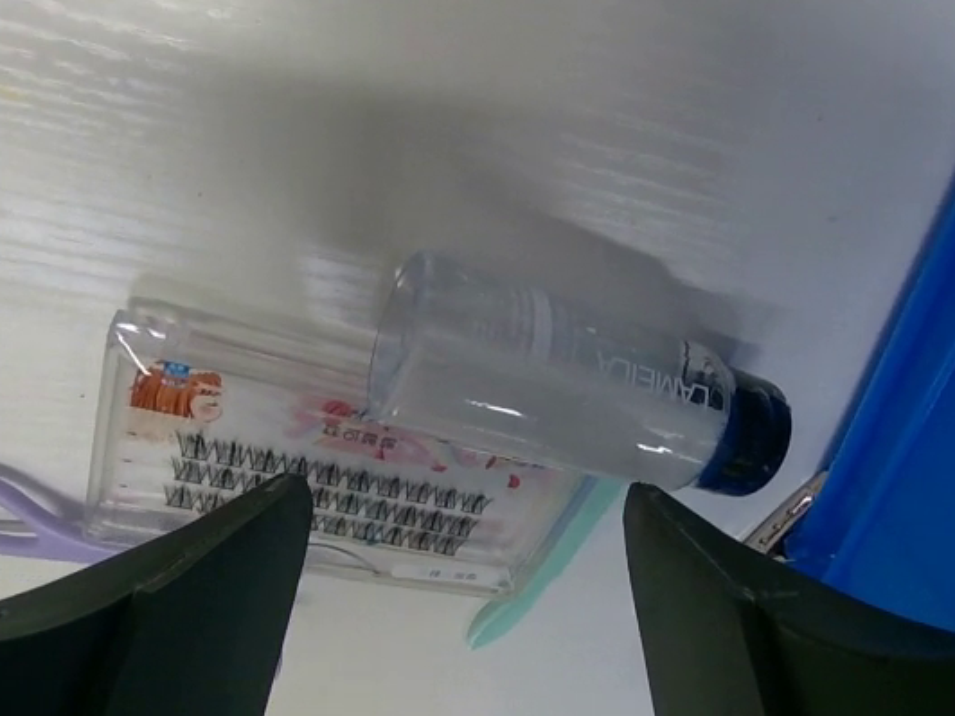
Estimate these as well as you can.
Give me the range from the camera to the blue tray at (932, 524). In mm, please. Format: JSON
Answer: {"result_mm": 169}
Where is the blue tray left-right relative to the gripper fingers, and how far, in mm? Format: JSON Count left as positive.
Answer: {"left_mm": -113}
